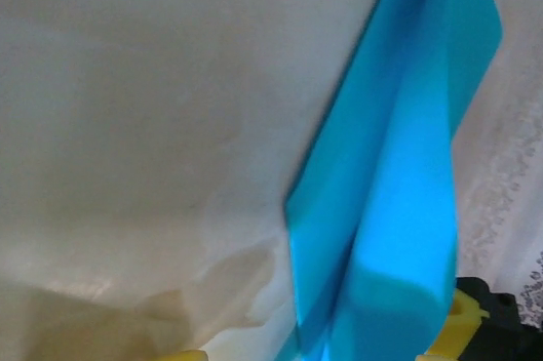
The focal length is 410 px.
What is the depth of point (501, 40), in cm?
18.4
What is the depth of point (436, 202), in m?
0.106
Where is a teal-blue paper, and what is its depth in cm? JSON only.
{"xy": [371, 202], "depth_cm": 12.6}
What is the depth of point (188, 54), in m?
0.066
